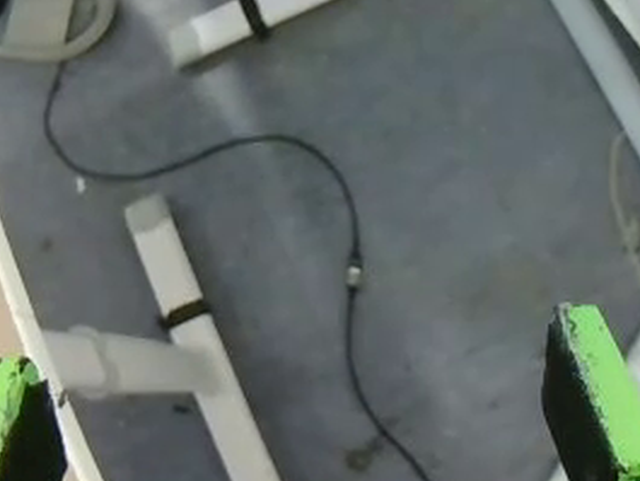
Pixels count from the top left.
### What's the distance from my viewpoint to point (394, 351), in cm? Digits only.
121

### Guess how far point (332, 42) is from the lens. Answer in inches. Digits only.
51

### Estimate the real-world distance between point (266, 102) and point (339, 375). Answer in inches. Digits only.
16

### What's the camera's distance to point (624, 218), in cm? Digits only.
120

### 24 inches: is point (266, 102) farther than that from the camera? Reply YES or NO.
YES

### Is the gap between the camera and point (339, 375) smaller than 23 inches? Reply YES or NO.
NO

